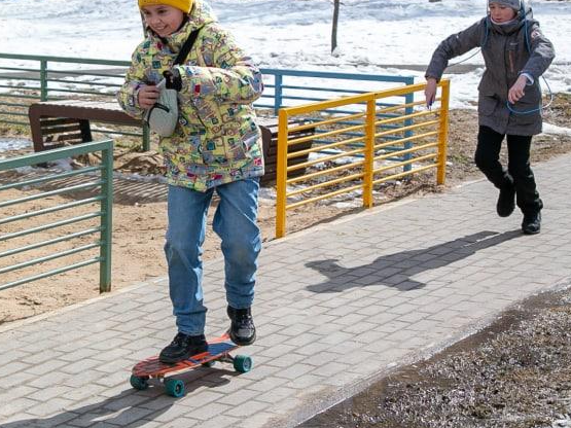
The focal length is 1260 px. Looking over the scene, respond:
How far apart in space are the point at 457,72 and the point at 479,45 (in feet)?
34.7

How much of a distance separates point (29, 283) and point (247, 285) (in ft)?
7.09

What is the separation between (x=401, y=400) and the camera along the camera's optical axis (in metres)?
5.80

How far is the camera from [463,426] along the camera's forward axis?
552 cm

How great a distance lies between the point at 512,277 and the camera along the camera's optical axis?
7.97m

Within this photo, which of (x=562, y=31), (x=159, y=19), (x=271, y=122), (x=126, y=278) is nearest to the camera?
(x=159, y=19)

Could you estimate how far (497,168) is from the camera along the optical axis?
899 centimetres

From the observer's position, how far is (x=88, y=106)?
12166mm

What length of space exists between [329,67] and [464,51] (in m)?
11.3

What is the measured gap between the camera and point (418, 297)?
7468mm

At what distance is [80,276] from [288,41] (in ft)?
52.9

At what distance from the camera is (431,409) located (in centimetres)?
571

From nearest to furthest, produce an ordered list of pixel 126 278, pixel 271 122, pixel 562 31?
pixel 126 278
pixel 271 122
pixel 562 31

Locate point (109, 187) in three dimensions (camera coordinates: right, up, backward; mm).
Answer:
(-1031, 152, -7375)

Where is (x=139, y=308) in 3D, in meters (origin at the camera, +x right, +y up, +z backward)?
(-0.82, -0.53, -7.10)

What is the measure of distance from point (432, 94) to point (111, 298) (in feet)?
8.68

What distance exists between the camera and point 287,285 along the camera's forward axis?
7637mm

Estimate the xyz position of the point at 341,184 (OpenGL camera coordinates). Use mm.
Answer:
(477, 257, -11124)

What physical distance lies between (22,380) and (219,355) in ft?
3.04

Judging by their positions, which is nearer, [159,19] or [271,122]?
[159,19]

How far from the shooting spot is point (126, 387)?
19.0 feet

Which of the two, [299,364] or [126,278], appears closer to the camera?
[299,364]

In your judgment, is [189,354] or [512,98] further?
[512,98]
